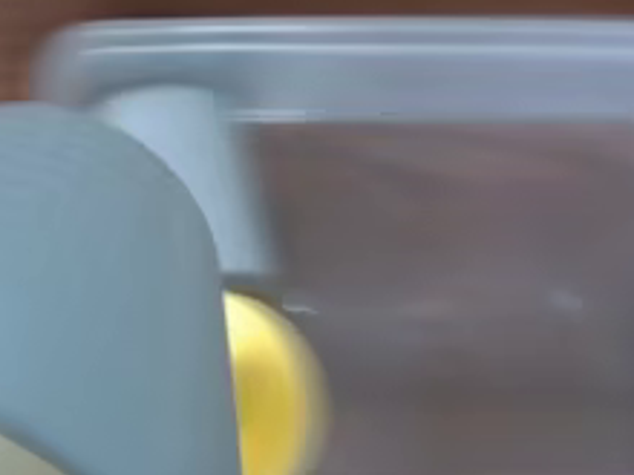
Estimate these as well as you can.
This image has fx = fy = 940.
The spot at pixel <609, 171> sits 44 cm from the camera.
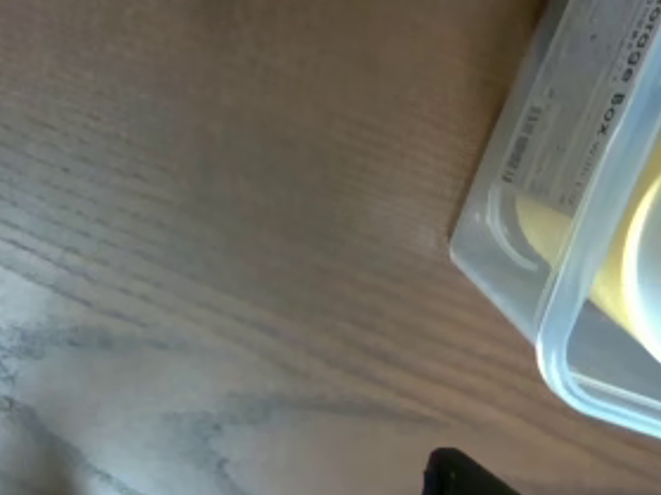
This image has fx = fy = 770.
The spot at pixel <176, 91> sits 27 cm from the camera.
